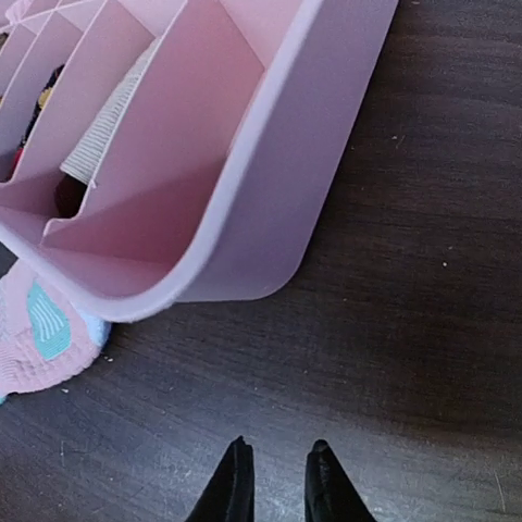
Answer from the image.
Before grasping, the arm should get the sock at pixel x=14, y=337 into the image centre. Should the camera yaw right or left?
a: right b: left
b
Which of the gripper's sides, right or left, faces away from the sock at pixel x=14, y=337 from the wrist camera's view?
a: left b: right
b
